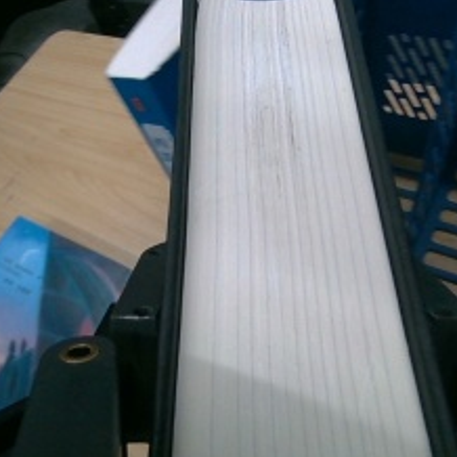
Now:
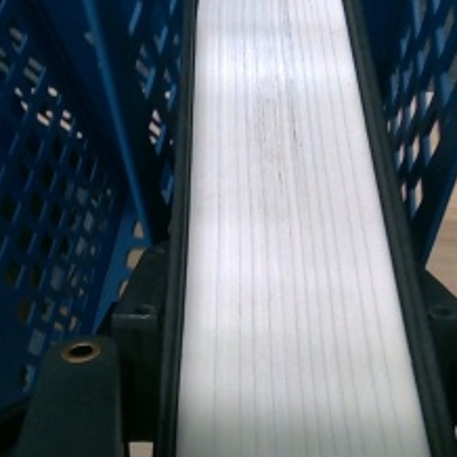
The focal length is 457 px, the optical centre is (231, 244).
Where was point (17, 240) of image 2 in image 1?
hidden
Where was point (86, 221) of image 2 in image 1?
hidden
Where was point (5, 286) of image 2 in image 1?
hidden
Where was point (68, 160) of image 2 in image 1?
hidden
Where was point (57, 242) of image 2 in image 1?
hidden
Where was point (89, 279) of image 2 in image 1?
hidden
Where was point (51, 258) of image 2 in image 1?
hidden
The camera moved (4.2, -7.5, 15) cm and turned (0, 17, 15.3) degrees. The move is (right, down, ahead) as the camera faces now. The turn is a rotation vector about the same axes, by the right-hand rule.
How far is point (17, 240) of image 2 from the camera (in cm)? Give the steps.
Match in image 1: hidden, so can't triangulate
Depth by eye ≈ 21.0 cm
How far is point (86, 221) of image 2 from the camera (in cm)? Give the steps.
Match in image 1: hidden, so can't triangulate
Depth by eye ≈ 28.2 cm
